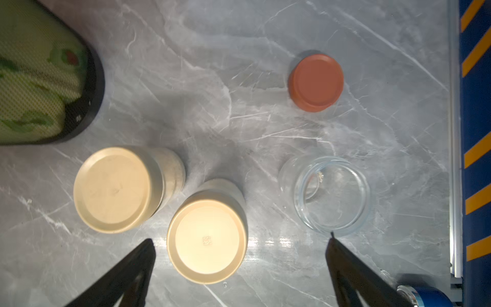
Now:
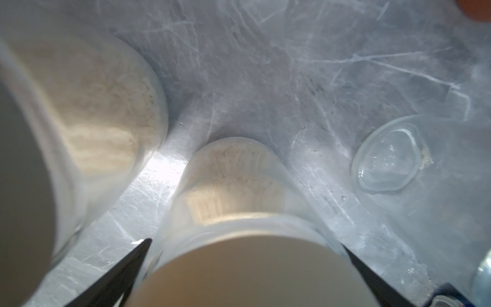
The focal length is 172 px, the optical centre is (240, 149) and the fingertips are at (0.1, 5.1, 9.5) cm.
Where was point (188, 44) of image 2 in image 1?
[192, 144]
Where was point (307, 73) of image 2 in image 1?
[244, 146]
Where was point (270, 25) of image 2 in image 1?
[224, 132]
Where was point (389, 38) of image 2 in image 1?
[276, 126]
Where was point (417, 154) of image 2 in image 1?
[316, 174]
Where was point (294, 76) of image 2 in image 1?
[238, 148]
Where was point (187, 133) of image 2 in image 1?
[194, 181]
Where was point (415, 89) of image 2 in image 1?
[298, 143]
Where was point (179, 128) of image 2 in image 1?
[190, 179]
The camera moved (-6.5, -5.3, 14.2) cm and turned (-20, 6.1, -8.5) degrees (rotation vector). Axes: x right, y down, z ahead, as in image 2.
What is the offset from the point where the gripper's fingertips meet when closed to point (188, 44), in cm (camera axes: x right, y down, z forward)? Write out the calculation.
In image 1: (192, 144)
Lens distortion: small, but non-square pixels can throw off triangulation
Depth by eye: about 11.5 cm
Right of the camera: about -3.4 cm
Down from the camera: about -6.5 cm
Offset = (right, down, depth) - fingertips = (-3.4, -6.5, 11.5) - (0.1, 5.1, 9.5) = (-3.5, -11.6, 2.0) cm
Between the fingers? no
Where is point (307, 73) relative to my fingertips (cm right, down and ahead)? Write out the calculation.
In image 1: (244, 146)
Lens distortion: small
With the camera's turn undone = (244, 146) rotated by (20, -6.1, 8.5) degrees = (230, 82)
Parallax in x = 230 - 307 = -77 px
Pixels from centre = 230 - 240 = -10 px
Depth = (focal length * move right - pixels from centre * move ahead) / parallax = (172 * (-6.5) - (-10) * 14.2) / (-77) = (-1118 - (-142)) / (-77) = -976 / (-77) = 12.7 cm
Right of the camera: about 5.0 cm
Down from the camera: about -5.2 cm
Offset = (right, down, depth) - fingertips = (5.0, -5.2, 12.7) - (0.1, 5.1, 9.5) = (4.9, -10.3, 3.2) cm
Between the fingers? no
